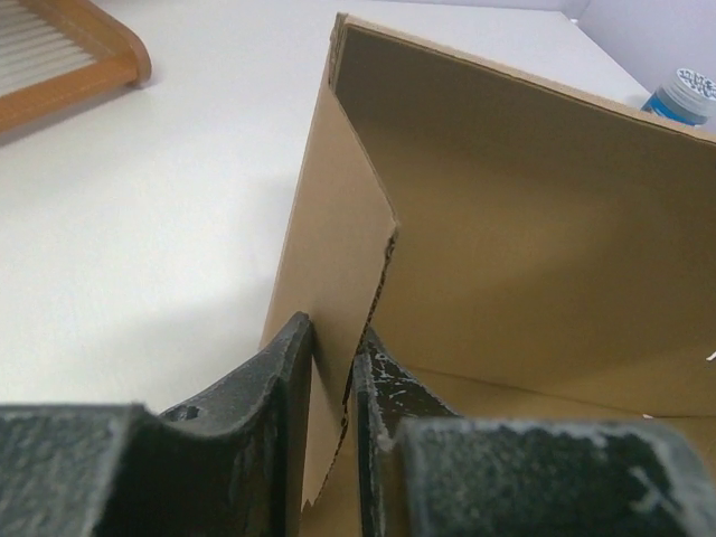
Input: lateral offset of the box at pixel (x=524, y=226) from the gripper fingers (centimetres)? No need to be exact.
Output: right 8
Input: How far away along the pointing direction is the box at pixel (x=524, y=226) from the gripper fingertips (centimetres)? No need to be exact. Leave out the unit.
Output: 7
